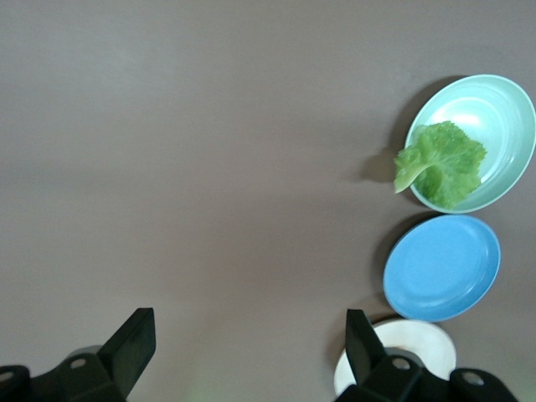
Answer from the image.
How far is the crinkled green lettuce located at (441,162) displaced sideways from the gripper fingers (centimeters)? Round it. Best guess: 26 centimeters to the right.
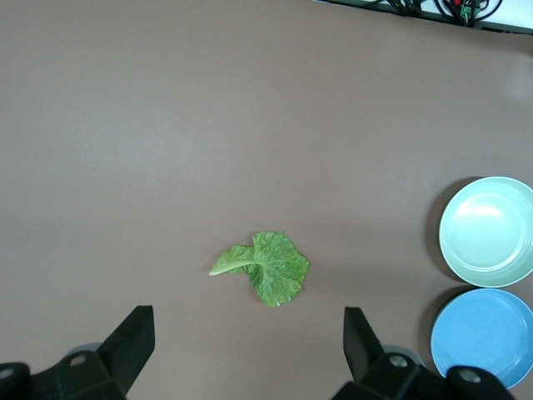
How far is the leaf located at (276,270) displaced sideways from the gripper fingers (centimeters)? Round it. Best guess: 2 centimeters to the right.
